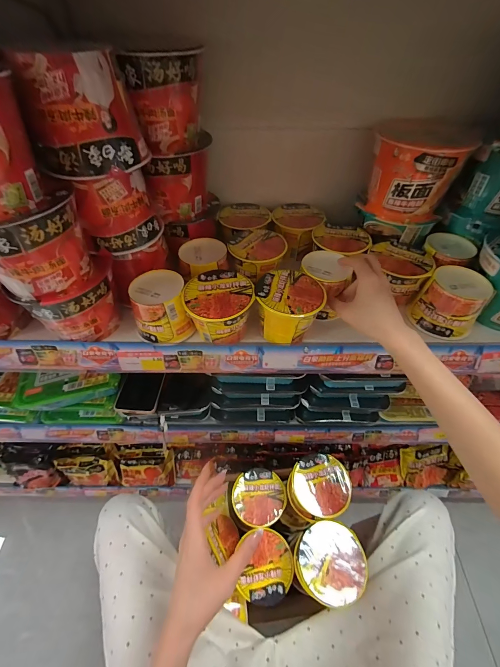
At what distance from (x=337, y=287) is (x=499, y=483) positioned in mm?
289

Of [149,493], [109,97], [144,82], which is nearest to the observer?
[109,97]

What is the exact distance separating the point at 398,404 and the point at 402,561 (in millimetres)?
283

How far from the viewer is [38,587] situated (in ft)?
2.89

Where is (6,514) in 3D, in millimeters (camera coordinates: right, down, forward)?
(-802, 596, 959)

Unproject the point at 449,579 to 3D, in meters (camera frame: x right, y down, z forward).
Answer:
(0.324, 0.399, 0.473)

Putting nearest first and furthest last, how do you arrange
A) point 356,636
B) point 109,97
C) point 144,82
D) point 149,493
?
point 109,97, point 144,82, point 356,636, point 149,493

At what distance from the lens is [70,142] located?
0.31m

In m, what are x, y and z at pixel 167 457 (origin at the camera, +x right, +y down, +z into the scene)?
(-0.250, 0.374, 0.883)

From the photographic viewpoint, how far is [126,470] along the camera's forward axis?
2.888 ft

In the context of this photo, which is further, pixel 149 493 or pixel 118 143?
pixel 149 493

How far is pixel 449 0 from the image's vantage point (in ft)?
1.95

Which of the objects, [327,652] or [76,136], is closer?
[76,136]

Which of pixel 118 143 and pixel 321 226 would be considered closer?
pixel 118 143

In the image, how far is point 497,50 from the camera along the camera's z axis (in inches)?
23.58

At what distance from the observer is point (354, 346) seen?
438mm

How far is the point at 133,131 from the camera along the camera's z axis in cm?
34.2

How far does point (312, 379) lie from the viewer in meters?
0.54

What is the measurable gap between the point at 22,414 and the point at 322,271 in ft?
2.20

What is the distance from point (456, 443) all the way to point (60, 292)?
0.48 meters

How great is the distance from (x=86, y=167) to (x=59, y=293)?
150 mm

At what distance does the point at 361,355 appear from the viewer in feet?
1.46

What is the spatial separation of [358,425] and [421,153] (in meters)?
0.52
